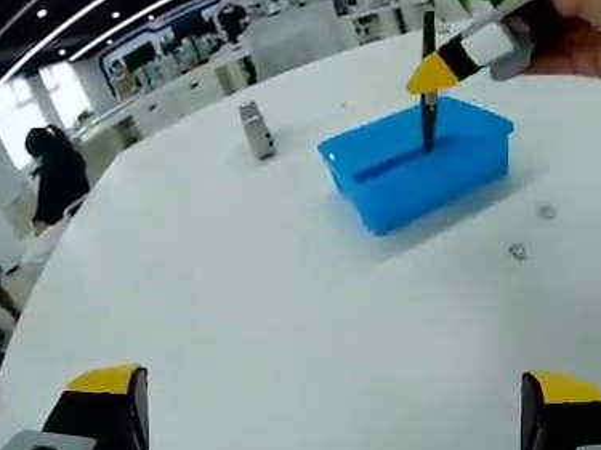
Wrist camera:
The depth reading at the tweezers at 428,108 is 24 cm.
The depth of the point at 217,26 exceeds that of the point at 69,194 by 281 cm.
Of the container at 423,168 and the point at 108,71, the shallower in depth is the container at 423,168.
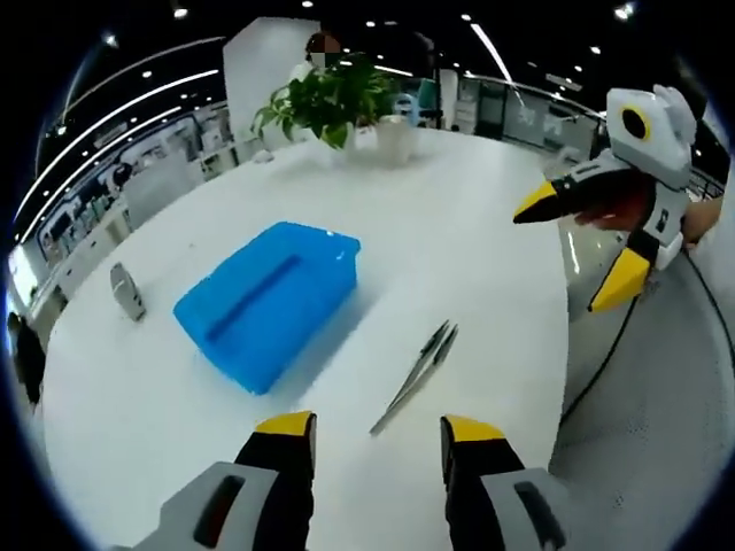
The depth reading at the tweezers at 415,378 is 19 cm.
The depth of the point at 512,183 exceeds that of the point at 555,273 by 26 cm.
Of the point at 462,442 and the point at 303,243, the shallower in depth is the point at 462,442.
